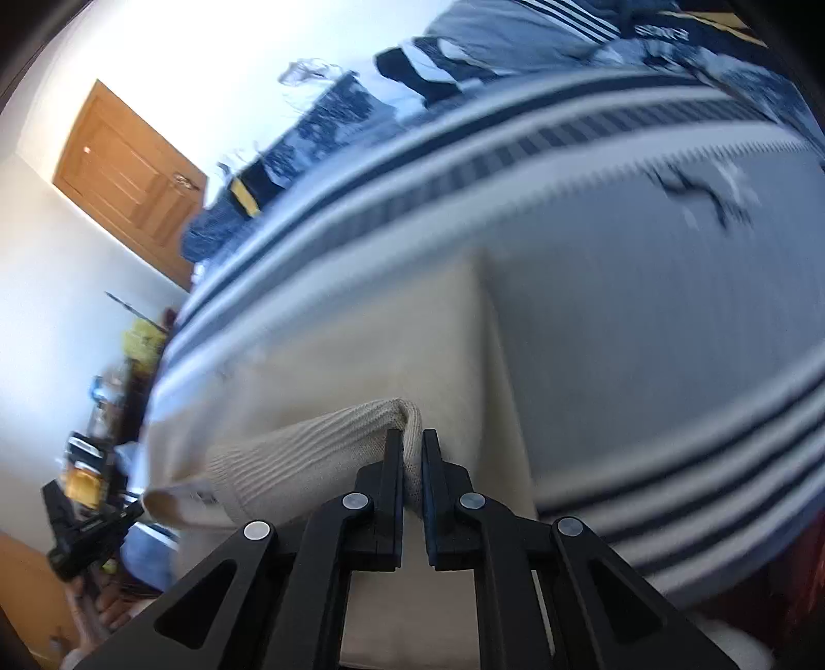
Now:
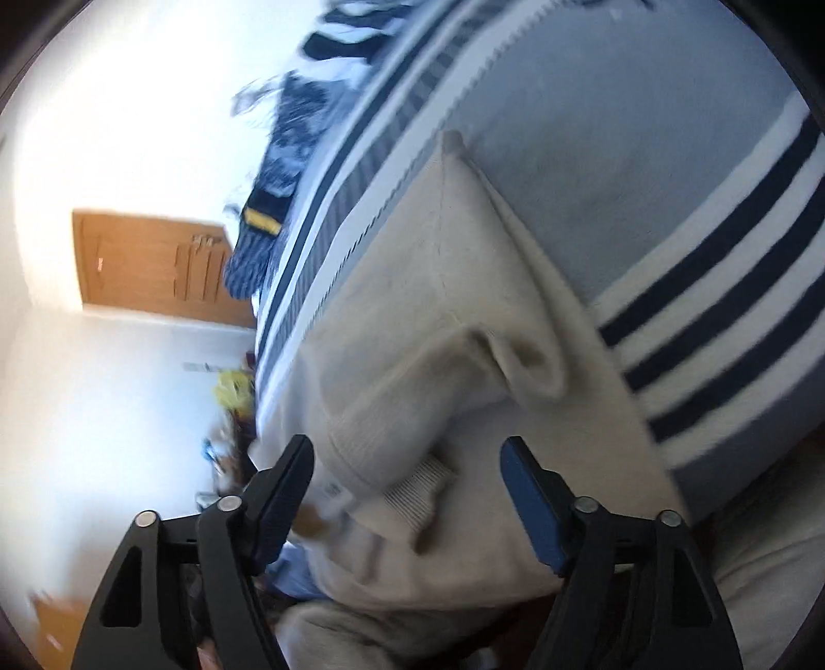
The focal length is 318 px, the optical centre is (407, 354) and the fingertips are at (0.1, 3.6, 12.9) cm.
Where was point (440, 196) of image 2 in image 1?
[441, 306]
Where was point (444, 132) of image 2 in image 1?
[475, 244]
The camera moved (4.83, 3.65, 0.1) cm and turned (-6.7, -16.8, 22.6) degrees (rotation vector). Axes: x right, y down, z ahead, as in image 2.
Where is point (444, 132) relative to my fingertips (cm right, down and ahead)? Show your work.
Match in image 1: (475, 244)
Lens distortion: too large to triangulate
Depth by eye ≈ 22.1 cm
Right of the camera ≈ 3.2 cm
Down from the camera ≈ -18.9 cm
Offset = (right, down, depth) - fingertips = (3.2, -18.9, 22.1) - (0.1, 3.6, 12.9) = (3.1, -22.5, 9.2) cm
Between the fingers? no
